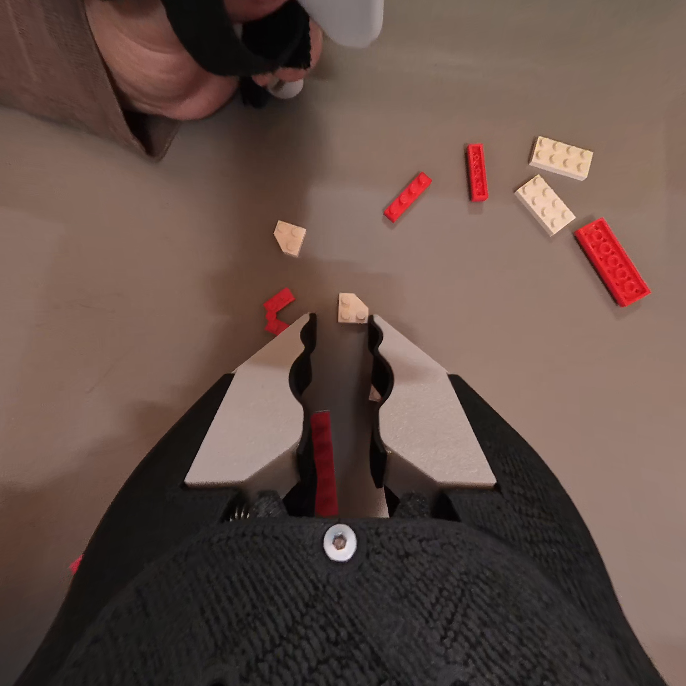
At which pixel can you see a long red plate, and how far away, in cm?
(323, 464), 14.0 cm

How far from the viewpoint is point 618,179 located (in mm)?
166

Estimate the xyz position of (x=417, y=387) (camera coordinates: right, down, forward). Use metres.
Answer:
(0.023, 0.014, 0.089)

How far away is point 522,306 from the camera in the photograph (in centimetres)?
15.8

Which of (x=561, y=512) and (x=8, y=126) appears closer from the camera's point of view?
(x=561, y=512)

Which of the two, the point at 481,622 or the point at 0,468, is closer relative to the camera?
the point at 481,622

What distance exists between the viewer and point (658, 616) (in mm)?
143

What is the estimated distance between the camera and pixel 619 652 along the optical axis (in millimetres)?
41

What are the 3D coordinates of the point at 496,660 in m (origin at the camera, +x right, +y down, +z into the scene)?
(0.020, 0.042, 0.038)

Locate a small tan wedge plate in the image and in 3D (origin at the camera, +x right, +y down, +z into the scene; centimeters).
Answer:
(352, 308), at (0.5, -1.8, 15.5)

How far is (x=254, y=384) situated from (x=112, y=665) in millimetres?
61

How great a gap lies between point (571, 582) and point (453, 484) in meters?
0.022

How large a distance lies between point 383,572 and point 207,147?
0.207 metres

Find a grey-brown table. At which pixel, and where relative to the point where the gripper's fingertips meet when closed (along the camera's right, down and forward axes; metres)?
(148, 334), offset (-0.103, 0.009, 0.000)

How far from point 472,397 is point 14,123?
0.276m

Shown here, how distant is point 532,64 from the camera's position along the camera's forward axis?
0.172 metres

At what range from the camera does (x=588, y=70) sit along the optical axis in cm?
17.2

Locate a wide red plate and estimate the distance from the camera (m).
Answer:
(611,261), 0.158 m

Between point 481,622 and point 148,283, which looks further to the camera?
point 148,283

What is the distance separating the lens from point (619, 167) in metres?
0.166

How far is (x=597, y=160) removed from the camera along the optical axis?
0.167 meters
